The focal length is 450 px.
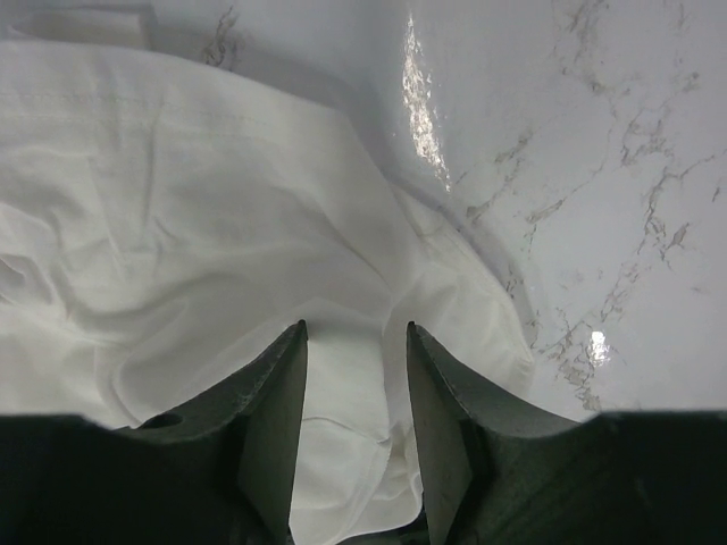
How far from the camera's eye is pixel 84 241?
0.154m

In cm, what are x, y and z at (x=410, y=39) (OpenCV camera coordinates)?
(1.6, -7.7, 14.5)

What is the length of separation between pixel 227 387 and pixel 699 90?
0.188 m

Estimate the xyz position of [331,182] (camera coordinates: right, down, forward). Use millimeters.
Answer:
(-11, -33, 162)

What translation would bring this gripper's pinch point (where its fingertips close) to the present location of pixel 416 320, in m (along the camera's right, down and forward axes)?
(0.028, 0.001, 0.061)

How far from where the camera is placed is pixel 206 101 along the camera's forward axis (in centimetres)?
13.9

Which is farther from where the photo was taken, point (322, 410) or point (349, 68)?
point (322, 410)

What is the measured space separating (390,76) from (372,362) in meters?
0.104

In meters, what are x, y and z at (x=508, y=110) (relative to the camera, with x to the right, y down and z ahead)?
(0.053, -0.059, 0.160)

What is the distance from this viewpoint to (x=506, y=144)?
0.168 metres

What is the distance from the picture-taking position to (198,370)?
0.574 feet

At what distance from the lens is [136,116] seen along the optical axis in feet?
0.451

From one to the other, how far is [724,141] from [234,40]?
7.33 inches

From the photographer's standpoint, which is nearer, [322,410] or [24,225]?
[24,225]

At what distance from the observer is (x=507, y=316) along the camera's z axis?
0.212 m

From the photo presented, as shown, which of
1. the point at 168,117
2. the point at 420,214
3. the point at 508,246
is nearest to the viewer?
the point at 168,117

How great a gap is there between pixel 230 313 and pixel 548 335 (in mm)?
161

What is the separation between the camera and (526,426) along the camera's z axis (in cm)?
6.8

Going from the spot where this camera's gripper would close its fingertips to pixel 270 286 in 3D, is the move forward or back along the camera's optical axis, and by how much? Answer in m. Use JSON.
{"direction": "forward", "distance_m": 0.028}

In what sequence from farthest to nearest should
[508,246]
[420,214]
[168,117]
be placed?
1. [508,246]
2. [420,214]
3. [168,117]

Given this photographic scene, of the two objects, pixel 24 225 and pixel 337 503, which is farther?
pixel 337 503

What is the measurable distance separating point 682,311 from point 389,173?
174mm

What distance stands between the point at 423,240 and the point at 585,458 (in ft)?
0.483

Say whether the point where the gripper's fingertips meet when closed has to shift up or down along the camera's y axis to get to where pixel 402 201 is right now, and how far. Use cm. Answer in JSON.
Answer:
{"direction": "up", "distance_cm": 4.9}

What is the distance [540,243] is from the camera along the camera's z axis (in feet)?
0.644

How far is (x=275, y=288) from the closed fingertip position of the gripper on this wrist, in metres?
0.046

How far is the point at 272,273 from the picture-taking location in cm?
17.5
